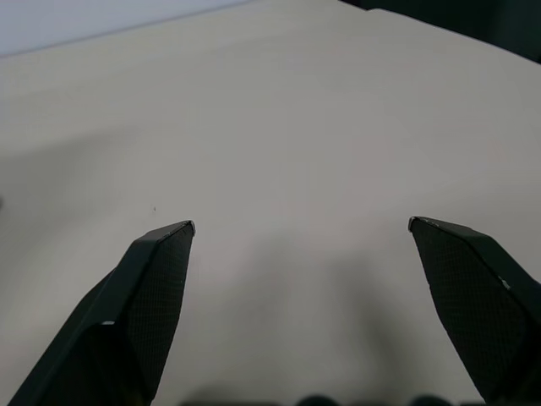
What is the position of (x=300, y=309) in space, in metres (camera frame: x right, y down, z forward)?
(0.013, 0.039, 0.122)

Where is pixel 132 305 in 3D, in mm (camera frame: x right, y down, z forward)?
(-25, 19, 62)

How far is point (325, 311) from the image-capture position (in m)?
0.120

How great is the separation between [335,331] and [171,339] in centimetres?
5.8

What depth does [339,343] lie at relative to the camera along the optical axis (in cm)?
11.1

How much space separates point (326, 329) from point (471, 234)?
0.059 metres

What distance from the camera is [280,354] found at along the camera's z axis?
0.361 feet

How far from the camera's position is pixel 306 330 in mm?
116

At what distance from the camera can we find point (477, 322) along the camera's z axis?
7.2 cm

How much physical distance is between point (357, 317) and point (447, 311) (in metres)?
0.038

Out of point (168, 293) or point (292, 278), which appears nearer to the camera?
point (168, 293)

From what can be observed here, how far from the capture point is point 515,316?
6.2 cm

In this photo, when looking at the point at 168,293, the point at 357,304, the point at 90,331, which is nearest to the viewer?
the point at 90,331

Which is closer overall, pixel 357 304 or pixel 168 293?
pixel 168 293

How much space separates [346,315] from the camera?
0.118 meters

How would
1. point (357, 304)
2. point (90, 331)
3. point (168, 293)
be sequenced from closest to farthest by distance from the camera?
point (90, 331), point (168, 293), point (357, 304)

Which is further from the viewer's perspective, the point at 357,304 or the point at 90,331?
the point at 357,304

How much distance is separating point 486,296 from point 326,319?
59 mm

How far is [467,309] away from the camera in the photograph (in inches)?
2.95

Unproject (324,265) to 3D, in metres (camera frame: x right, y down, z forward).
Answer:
(0.023, 0.025, 0.135)

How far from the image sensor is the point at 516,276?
0.217 ft

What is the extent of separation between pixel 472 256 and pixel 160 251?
2.74 inches
